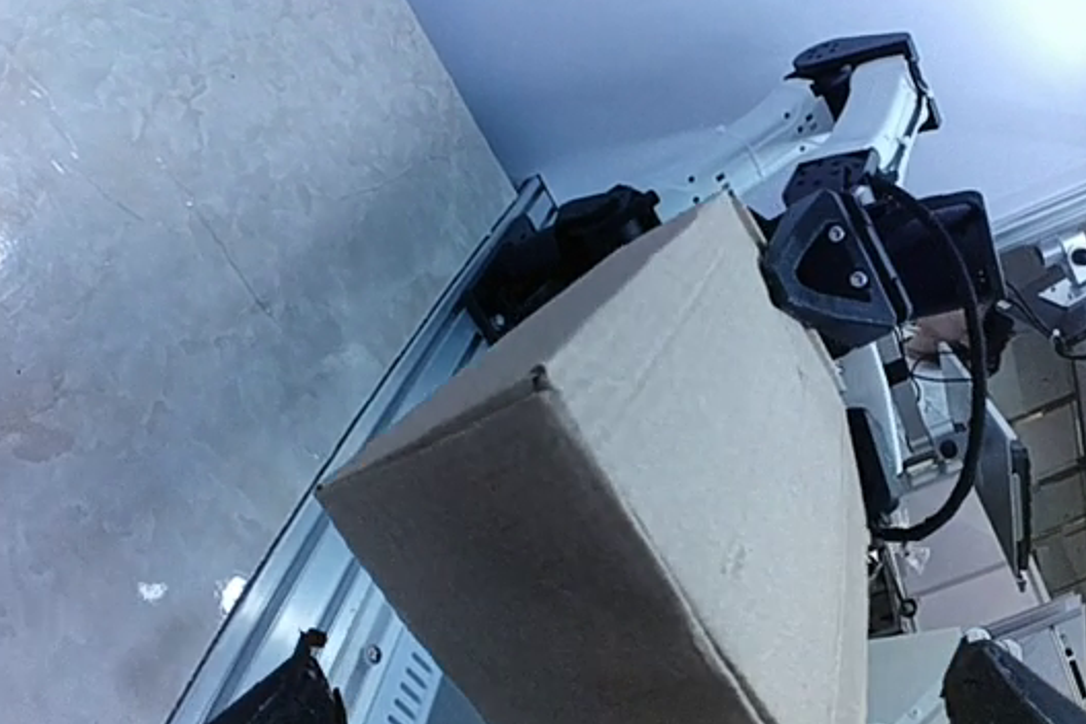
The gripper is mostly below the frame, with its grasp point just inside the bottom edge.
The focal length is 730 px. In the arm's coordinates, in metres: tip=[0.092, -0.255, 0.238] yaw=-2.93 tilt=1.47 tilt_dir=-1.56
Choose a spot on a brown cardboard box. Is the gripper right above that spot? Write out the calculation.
Brown cardboard box: pixel (613, 525)
Spot straight below the gripper: (593, 705)
Error right in the image ≈ -0.021 m (measured in the arm's xy plane; from this camera angle, the point appears right of the landing spot)
Error up in the image ≈ 0.015 m
Image right, in the arm's axes = (cos(yaw), sin(yaw)) = (cos(-2.93), sin(-2.93)) = (-0.978, -0.210)
Image up, in the arm's axes = (-sin(yaw), cos(yaw)) = (0.210, -0.978)
Move = error right × image right + error up × image up = -0.021 × (-0.978, -0.210) + 0.015 × (0.210, -0.978) = (0.024, -0.010) m
New position = tip + move = (0.092, -0.255) + (0.024, -0.010) = (0.116, -0.265) m
Distance to move = √(0.024² + (-0.010)²) = 0.026 m
Lined up (within 0.02 m)? 0.026 ≥ 0.02, so no
